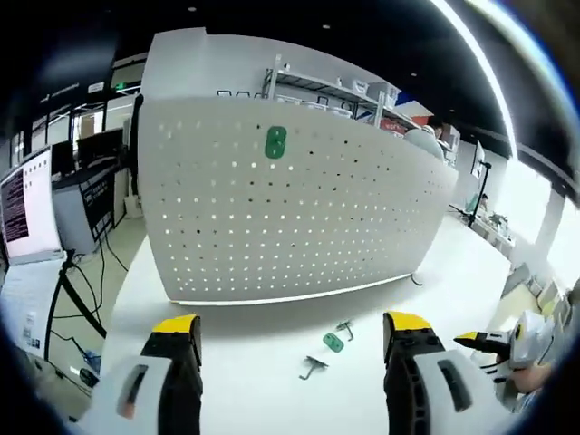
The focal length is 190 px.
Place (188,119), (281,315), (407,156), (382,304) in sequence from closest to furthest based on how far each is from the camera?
(188,119) → (407,156) → (281,315) → (382,304)

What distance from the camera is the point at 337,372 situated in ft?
0.850

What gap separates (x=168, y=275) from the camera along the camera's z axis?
0.948 feet

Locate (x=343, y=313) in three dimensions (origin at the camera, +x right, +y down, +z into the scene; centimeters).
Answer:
(11.8, 19.6, 39.0)

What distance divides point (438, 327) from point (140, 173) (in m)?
0.710

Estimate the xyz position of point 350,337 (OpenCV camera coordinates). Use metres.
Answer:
(0.122, 0.229, 0.332)

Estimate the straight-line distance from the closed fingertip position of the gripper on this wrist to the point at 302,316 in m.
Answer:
0.284

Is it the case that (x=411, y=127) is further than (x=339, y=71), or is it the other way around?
(x=411, y=127)

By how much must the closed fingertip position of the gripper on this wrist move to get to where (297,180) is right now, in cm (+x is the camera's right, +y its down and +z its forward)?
(1.3, -11.6, 14.8)

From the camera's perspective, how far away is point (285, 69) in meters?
1.643

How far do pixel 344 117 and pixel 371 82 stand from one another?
3.445 m

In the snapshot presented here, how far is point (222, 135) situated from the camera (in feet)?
0.695

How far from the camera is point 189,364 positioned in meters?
0.062

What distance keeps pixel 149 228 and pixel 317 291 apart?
14.33 inches

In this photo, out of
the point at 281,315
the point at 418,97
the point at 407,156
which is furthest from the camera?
the point at 418,97

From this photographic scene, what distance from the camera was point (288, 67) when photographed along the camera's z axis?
1.653 metres

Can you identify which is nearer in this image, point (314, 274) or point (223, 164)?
point (223, 164)

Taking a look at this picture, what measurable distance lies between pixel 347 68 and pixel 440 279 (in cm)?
323.6

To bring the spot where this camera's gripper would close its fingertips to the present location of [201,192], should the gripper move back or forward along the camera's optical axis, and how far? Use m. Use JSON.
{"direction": "forward", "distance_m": 0.117}

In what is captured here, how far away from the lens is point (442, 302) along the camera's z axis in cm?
42.9

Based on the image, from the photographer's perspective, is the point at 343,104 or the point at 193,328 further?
the point at 343,104

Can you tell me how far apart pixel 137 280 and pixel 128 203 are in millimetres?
2376

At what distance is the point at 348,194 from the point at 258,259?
0.189 meters

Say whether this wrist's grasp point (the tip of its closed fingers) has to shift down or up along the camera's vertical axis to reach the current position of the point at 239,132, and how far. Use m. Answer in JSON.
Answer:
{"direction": "up", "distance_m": 0.169}

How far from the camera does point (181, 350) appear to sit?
2.50 inches

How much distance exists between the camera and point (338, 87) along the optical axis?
1884mm

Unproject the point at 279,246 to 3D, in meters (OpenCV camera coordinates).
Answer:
(-0.019, 0.035, 0.323)
